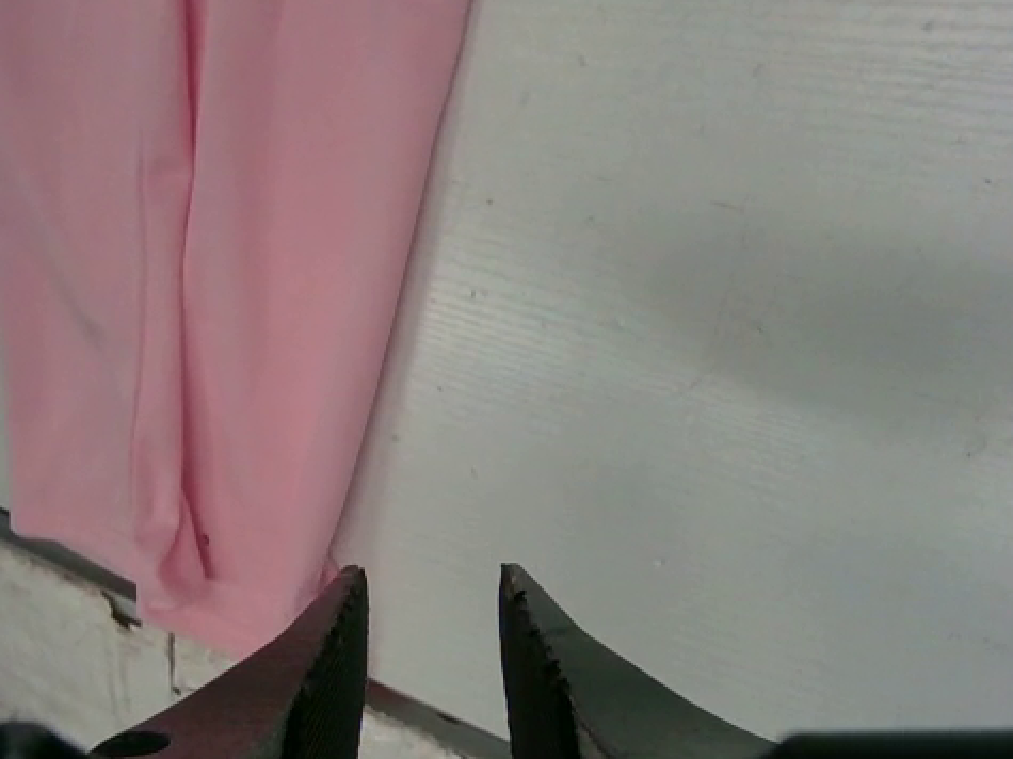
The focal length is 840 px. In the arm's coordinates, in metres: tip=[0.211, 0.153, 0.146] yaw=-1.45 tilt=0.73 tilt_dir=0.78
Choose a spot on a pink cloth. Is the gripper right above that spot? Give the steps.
Pink cloth: pixel (205, 111)
Where the gripper would land: (647, 401)
Gap right in the image ≈ -0.167 m
Gap up in the image ≈ 0.090 m
Image right, in the arm's axes = (cos(yaw), sin(yaw)) = (cos(-1.45), sin(-1.45)) = (0.121, -0.993)
Image up, in the arm's axes = (-sin(yaw), cos(yaw)) = (0.993, 0.121)
Move = gap right * image right + gap up * image up = -0.167 * (0.121, -0.993) + 0.090 * (0.993, 0.121) = (0.069, 0.177) m
Goal = tip + move = (0.211, 0.153) + (0.069, 0.177) = (0.280, 0.330) m
Distance to move = sqrt(0.069^2 + 0.177^2) = 0.190 m
Lined up (within 0.02 m)? 0.190 >= 0.02, so no
